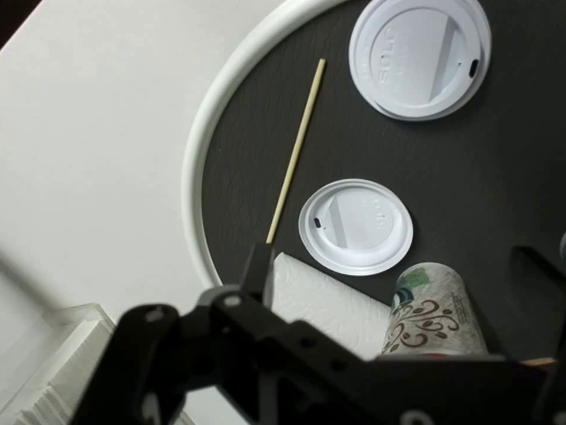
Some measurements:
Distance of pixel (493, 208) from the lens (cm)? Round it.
~33 centimeters.
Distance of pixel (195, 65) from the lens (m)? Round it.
~0.35 meters.
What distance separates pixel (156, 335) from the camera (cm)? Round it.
~10 centimeters.
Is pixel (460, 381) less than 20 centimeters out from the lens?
Yes.
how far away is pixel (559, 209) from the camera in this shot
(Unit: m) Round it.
~0.32 meters.
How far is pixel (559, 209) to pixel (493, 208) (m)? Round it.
~0.05 meters.
